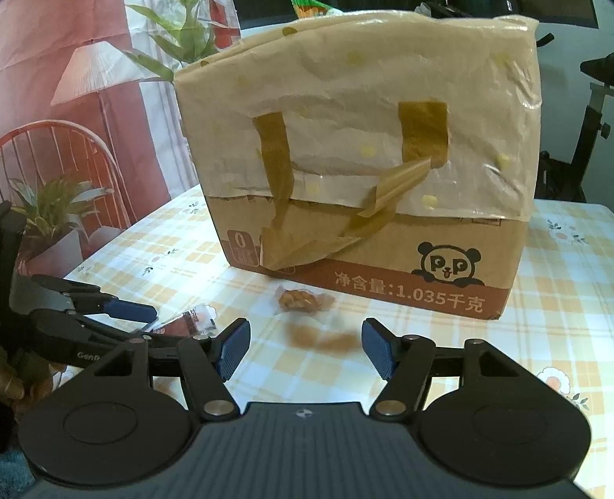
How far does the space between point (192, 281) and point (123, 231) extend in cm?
37.6

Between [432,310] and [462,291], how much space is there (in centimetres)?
3.4

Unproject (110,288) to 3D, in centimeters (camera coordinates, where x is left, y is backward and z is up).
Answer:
(27.0, -33.5, -5.3)

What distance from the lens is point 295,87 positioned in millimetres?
171

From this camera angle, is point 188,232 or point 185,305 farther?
point 188,232

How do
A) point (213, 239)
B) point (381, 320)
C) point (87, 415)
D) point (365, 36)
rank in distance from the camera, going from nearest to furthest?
point (87, 415) < point (365, 36) < point (381, 320) < point (213, 239)

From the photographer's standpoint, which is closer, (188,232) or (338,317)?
(338,317)

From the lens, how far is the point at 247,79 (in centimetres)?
18.4

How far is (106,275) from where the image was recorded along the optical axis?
37.0 centimetres

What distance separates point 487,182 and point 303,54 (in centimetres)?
13.5

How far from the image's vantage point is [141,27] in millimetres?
449

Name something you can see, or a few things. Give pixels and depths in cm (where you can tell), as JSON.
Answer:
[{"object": "chair", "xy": [53, 158]}, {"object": "tall cardboard box", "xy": [366, 236], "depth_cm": 20.2}, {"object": "brown stain", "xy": [321, 339], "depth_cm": 21.8}]

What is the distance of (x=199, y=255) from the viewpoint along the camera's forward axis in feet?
1.197

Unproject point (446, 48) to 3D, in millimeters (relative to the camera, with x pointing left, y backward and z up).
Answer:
(-72, -113, 104)

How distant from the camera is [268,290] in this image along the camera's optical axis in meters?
0.282

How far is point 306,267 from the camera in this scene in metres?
0.261

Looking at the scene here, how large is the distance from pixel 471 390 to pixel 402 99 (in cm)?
14.7

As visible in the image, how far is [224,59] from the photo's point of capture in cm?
18.4
